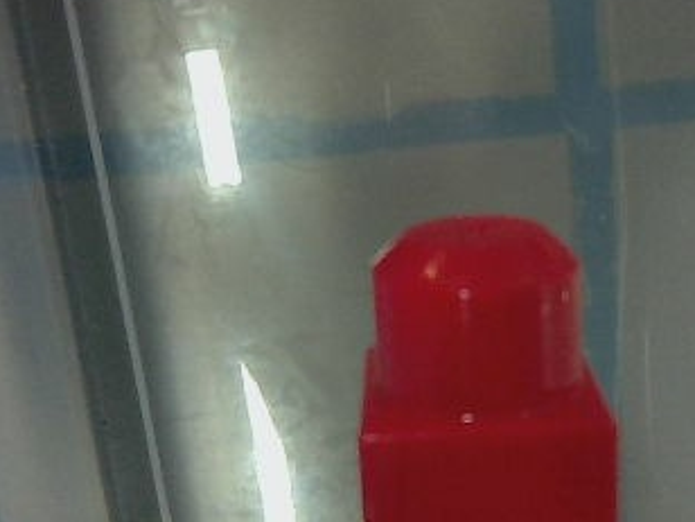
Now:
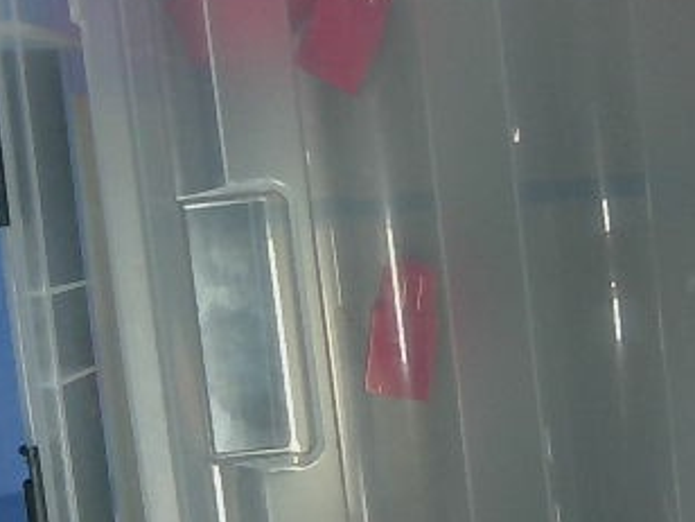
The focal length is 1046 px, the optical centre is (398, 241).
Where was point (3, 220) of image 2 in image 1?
out of view
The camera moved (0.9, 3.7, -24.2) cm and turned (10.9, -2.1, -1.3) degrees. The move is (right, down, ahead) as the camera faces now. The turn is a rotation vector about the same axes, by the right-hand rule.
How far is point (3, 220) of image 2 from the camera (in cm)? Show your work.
Same point in image 1: out of view, so can't triangulate
Depth by eye ≈ 30.7 cm
